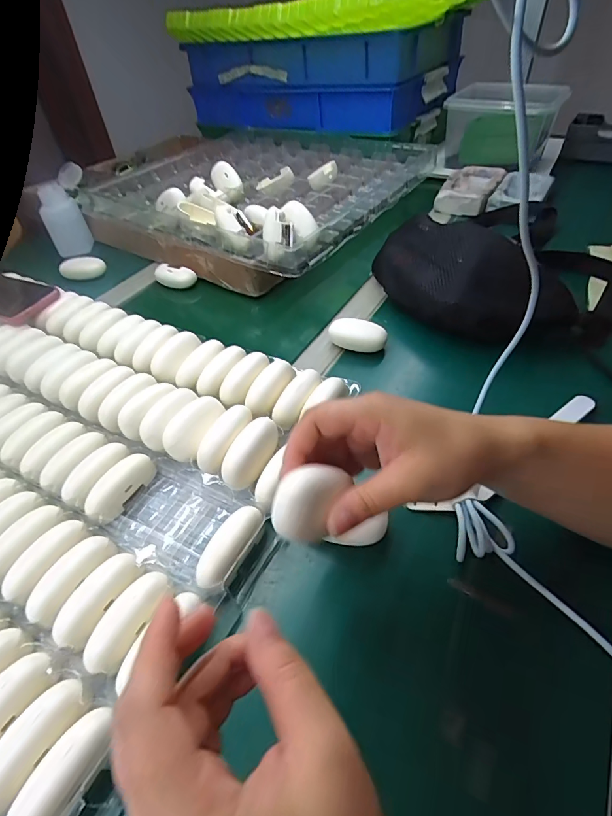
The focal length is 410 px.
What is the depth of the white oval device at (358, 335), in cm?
49.4
